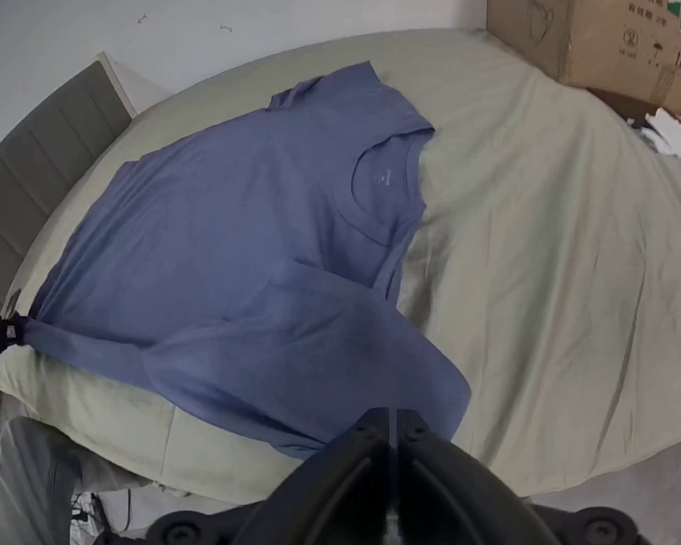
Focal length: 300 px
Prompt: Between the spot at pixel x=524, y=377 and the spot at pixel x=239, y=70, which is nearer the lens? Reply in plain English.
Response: The spot at pixel x=524, y=377 sits closer.

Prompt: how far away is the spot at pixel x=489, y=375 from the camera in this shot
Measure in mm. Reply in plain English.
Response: I'd estimate 163 mm.

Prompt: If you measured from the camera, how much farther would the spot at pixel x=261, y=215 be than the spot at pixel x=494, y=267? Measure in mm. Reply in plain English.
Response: by 93 mm

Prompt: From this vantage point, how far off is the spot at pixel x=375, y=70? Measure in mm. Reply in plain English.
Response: Roughly 519 mm from the viewpoint.

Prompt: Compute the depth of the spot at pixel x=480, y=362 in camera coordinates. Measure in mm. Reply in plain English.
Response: Roughly 170 mm from the viewpoint.

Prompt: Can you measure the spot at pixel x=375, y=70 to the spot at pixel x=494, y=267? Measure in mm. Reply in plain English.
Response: My estimate is 518 mm.

